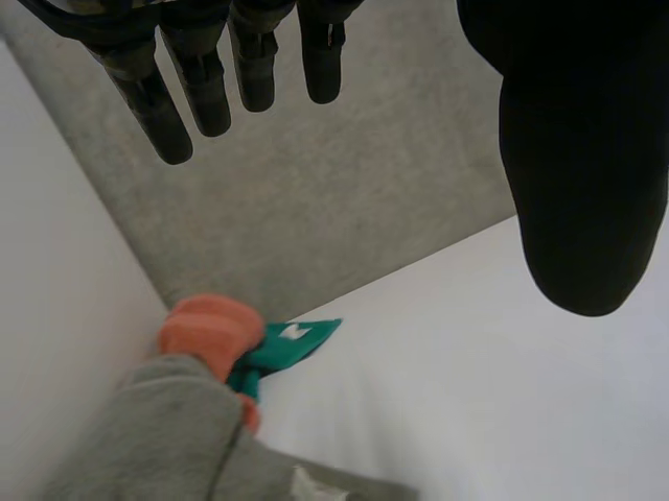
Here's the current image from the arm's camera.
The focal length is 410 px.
The grey cloth seen at column 158, row 434 is how far from the camera? In inches, please. Return JSON.
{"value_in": 13.5}
How far apart, point to point, are the orange cloth seen at column 210, row 330 and the point at column 467, row 210? In inches, please. Return JSON.
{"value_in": 18.6}
Give me the range from the camera to the orange cloth seen at column 210, row 330. In inches, please. Return JSON.
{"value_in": 20.0}
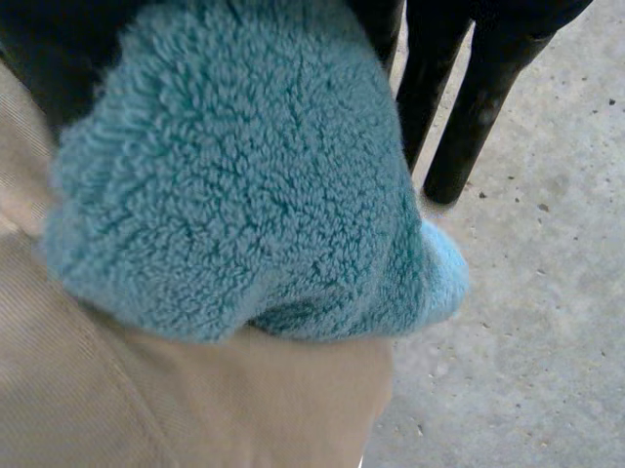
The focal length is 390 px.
The point at column 607, row 109 is how far from the camera? In inches, please. Return JSON.
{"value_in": 18.0}
How far apart, point to point, are the point at column 572, row 122 and the point at column 569, row 391? In inches, please. Return JSON.
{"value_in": 13.3}
Give me the range from the camera to the point at column 512, row 95. In inches, please. Return JSON.
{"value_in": 18.8}
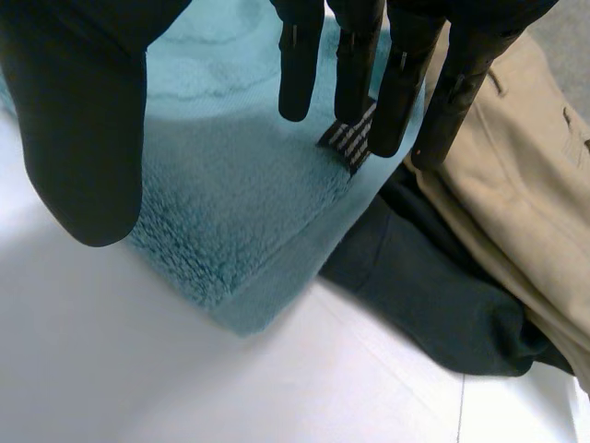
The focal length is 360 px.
The point at column 584, row 348 is how far from the camera? In inches, please. Return JSON.
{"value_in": 7.2}
How far apart, point to point, are the point at column 579, row 77 and the point at column 584, row 348? In inches, please. Return JSON.
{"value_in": 19.6}
Give me the range from the camera to the point at column 412, row 273. In inches, please. Return JSON.
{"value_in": 7.3}
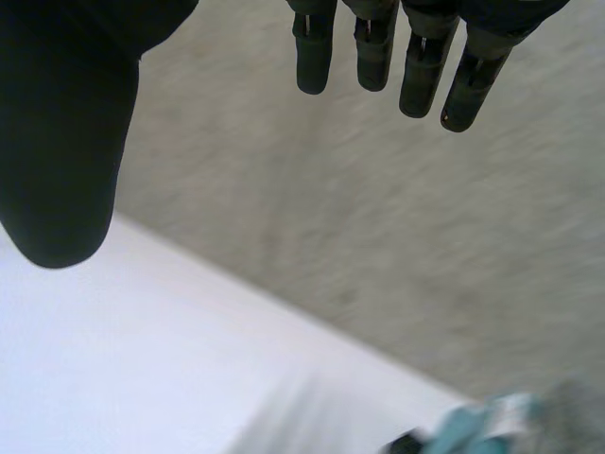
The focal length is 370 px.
The point at column 291, row 269 is how far from the camera? In inches, please. Return JSON.
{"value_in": 28.8}
How far apart, point to point, are the point at column 494, row 135 and the blue cloth seen at column 473, row 429? In inches, please. Return JSON.
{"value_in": 18.5}
Give me the range from the camera to the blue cloth seen at column 473, row 429. In inches, please. Return JSON.
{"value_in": 12.8}
